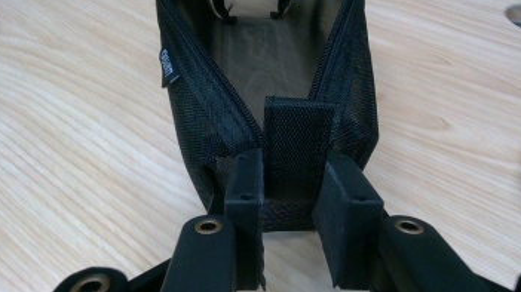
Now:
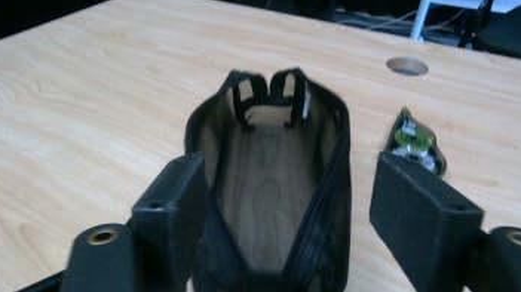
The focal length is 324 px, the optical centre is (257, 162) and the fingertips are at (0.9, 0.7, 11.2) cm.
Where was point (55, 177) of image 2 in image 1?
[3, 179]
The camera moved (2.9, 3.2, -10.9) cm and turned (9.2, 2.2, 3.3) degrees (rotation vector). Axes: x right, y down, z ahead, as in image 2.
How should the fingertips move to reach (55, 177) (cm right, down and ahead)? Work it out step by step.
Match in image 1: (3, 179)
Lens distortion: small
With the camera's turn undone = (3, 179) rotated by (-9.2, -2.2, -3.3) degrees = (-22, 249)
Disparity in x = -22 − 55 = -77 px
Pixels from centre = -22 − 257 = -279 px
Depth = (focal length × move right − pixels from centre × move ahead) / disparity = (324 × 2.9 − (-279) × (-10.9)) / (-77) = (939.6 − 3041.1) / (-77) = -2101.5 / (-77) = 27.3 cm
Right of the camera ≈ -17.2 cm
Down from the camera ≈ 1.2 cm
Offset = (right, down, depth) − fingertips = (-17.2, 1.2, 27.3) − (0.9, 0.7, 11.2) = (-18.1, 0.5, 16.1) cm
Between the fingers? no
